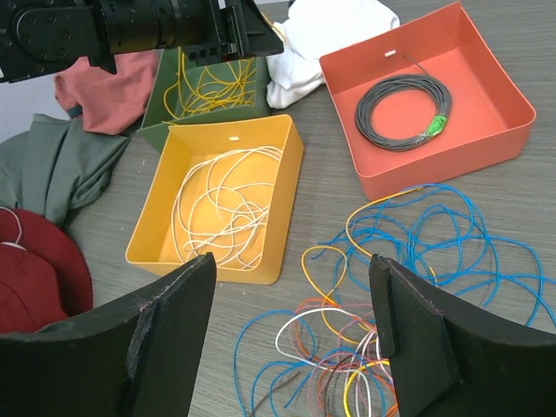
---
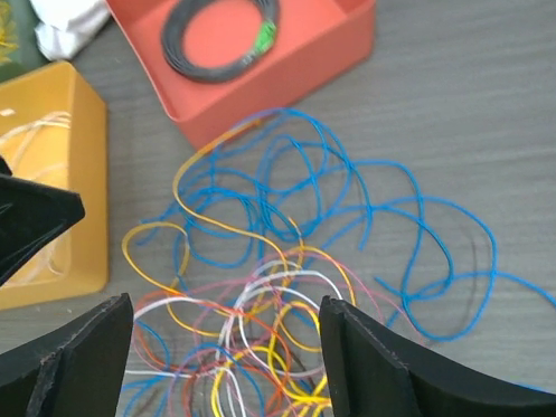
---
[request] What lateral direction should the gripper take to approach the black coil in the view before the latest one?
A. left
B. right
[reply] B
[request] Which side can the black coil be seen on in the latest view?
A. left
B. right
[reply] A
